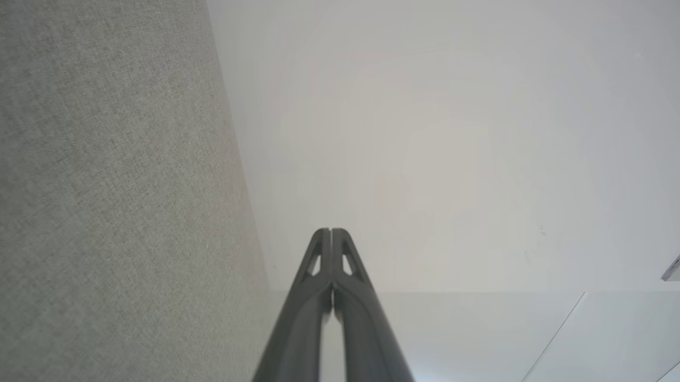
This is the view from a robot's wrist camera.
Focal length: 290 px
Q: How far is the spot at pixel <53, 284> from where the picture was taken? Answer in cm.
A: The depth is 12.6 cm.
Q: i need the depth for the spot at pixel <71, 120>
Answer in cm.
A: Looks like 13.5 cm.
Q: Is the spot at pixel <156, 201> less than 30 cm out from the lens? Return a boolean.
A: true
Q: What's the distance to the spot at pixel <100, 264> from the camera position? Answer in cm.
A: Roughly 15.2 cm.
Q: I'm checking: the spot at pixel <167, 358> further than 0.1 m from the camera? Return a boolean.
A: true
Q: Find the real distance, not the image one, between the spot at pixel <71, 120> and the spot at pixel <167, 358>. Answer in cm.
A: The distance is about 17.5 cm.
